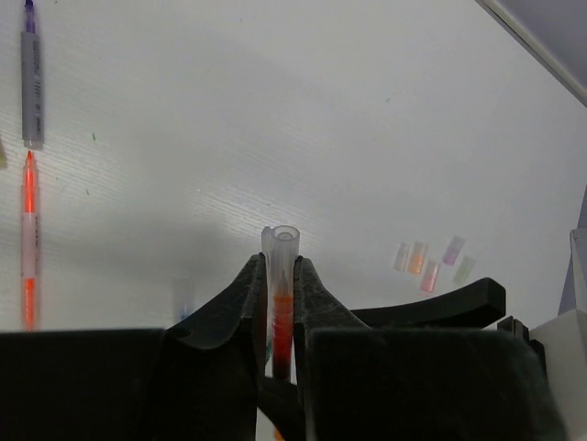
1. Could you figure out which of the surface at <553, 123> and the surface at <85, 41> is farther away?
the surface at <553, 123>
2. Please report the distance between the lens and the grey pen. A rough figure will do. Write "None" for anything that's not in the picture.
0.25m
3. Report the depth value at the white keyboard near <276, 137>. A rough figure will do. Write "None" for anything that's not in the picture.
None
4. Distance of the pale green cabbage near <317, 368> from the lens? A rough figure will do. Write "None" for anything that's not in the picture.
None
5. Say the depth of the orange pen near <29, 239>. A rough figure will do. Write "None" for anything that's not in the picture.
0.26m
